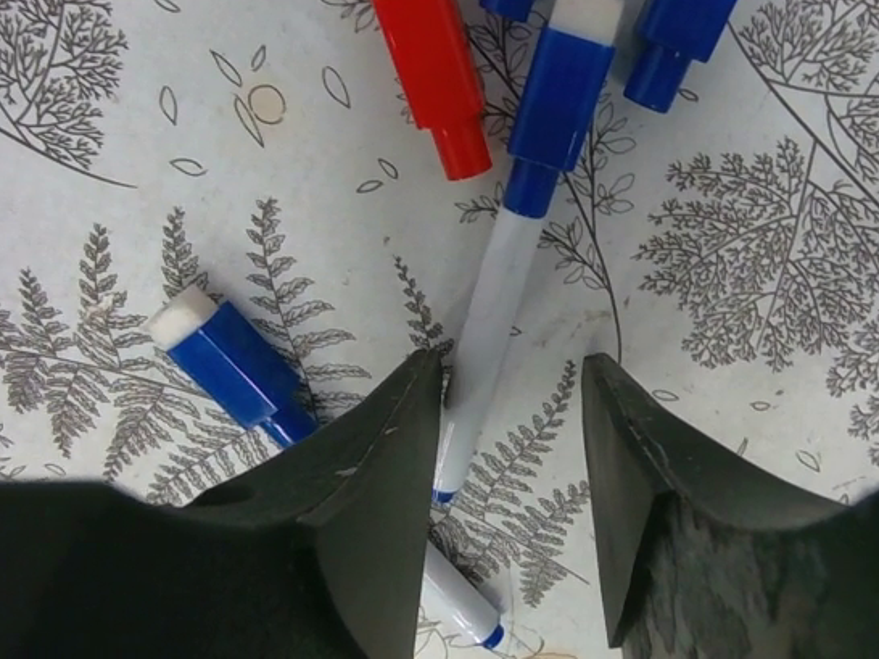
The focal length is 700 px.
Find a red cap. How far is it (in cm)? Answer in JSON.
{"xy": [416, 7], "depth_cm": 11.5}
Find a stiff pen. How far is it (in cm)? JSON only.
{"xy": [572, 55], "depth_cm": 11.6}
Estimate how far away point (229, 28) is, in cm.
12.8
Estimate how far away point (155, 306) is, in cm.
15.1
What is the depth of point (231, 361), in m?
0.142
